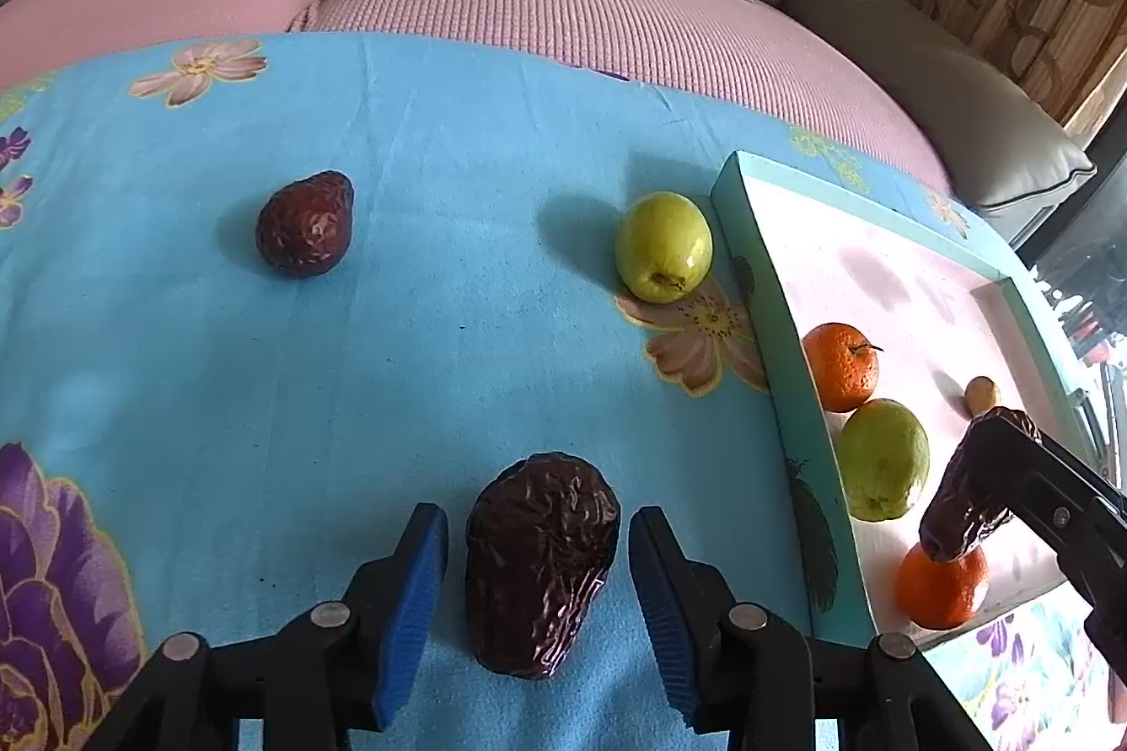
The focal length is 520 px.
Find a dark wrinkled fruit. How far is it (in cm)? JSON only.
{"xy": [545, 523], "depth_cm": 11.2}
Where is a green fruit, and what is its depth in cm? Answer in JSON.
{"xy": [882, 442], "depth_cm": 14.5}
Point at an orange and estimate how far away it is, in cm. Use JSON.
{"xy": [840, 355], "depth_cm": 16.7}
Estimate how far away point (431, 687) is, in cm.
11.1
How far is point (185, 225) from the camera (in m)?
0.164
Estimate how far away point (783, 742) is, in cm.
4.8
